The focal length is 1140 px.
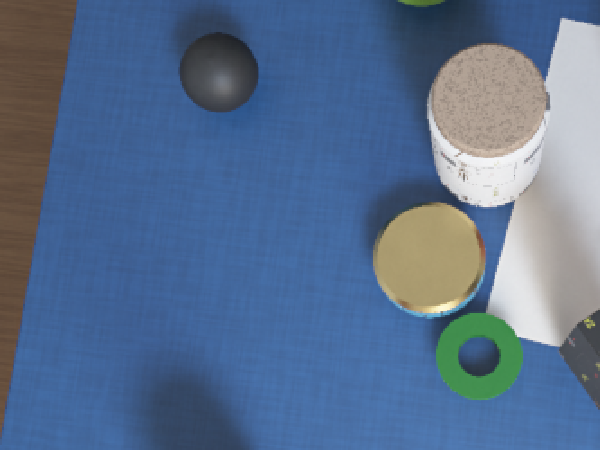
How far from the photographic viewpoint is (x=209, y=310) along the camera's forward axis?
2.954 ft

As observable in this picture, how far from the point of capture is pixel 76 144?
0.946 metres

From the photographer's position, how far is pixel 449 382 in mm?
840

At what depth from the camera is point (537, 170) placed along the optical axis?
2.860ft

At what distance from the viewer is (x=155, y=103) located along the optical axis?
942mm

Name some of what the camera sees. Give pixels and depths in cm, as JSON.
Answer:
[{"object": "jar", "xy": [489, 123], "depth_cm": 74.0}, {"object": "can", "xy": [429, 260], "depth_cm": 84.6}]
